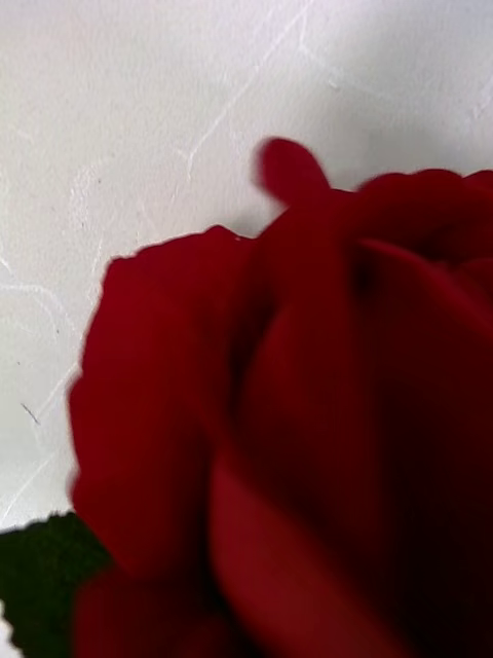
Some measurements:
What's the length of the vector from the point at (x=465, y=154) to the point at (x=386, y=74)? Use mm.

about 19 mm

How far does the point at (x=465, y=154) lie from the point of view of this shot? Use mm.

about 67 mm

depth of the point at (x=74, y=311)
Use mm.

about 75 mm

Depth of the point at (x=390, y=126) from the viewer? Use mm.

about 64 mm

How far from the camera would you say the point at (x=286, y=64) is? Use mm.

about 60 mm

Where along the depth axis is the point at (x=369, y=161), counting from the camera? Use mm.

about 66 mm

What distance separates the point at (x=386, y=74) from the camera? Use mm.

about 61 mm

What's the camera's distance to the point at (x=324, y=1)? Use mm.

about 58 mm

